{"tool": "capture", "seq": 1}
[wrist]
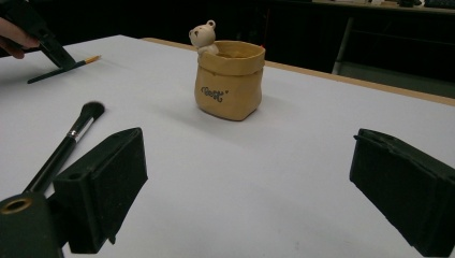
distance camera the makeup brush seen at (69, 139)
9.1 inches
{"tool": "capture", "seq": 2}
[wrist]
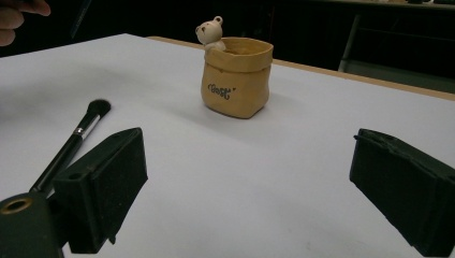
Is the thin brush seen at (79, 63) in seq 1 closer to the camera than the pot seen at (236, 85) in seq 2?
No
